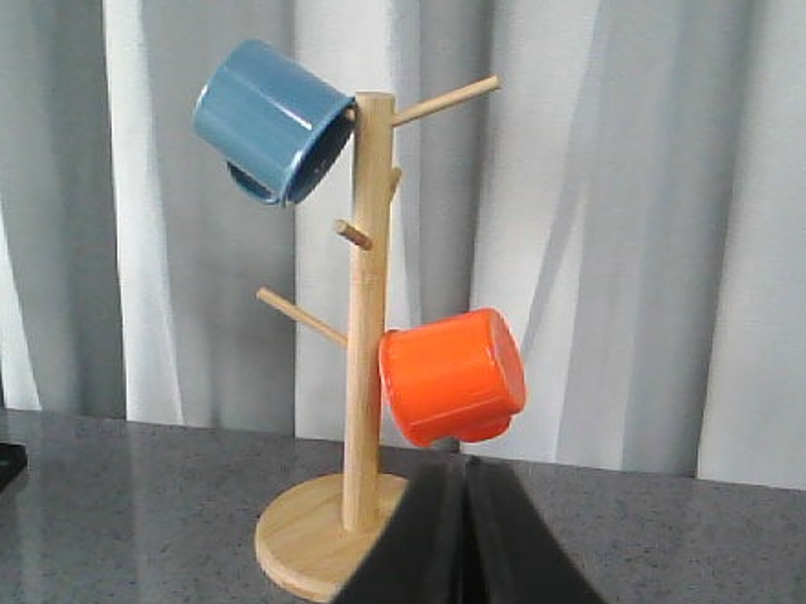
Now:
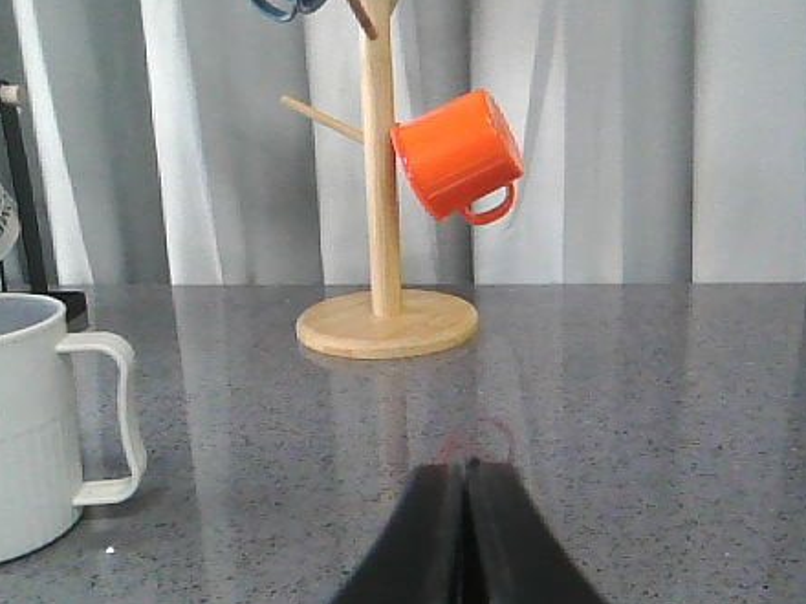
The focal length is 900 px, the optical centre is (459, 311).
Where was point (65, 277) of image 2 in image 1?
[10, 401]
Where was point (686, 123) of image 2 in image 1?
[708, 308]
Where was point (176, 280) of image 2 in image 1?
[133, 417]
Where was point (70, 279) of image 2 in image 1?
[16, 404]
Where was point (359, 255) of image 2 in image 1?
[337, 408]
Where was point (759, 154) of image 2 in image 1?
[786, 359]
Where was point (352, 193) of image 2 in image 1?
[334, 343]
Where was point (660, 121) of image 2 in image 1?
[680, 305]
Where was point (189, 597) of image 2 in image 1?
out of view
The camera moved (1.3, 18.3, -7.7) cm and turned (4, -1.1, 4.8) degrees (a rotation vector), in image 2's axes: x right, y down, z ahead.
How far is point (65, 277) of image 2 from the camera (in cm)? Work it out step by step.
In image 1: (10, 401)
Lens distortion: small
Without the rotation = (10, 401) rotated by (-4, 1.1, -4.8) degrees = (38, 501)
Parallax in y = 501 - 277 = 224 px
Pixels from centre = 501 - 311 = 190 px
Depth = (focal length * move down - pixels from centre * move ahead) / parallax = (900 * 18.3 - 190 * (-7.7)) / 224 = (16470 - (-1463)) / 224 = 17933 / 224 = 80.1 cm
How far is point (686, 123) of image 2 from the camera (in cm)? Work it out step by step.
In image 1: (708, 308)
Lens distortion: small
Without the rotation = (708, 308) rotated by (-4, 1.1, -4.8) degrees = (729, 349)
Parallax in y = 349 - 123 = 226 px
Pixels from centre = 349 - 311 = 38 px
Depth = (focal length * move down - pixels from centre * move ahead) / parallax = (900 * 18.3 - 38 * (-7.7)) / 226 = (16470 - (-292.6)) / 226 = 16762.6 / 226 = 74.2 cm
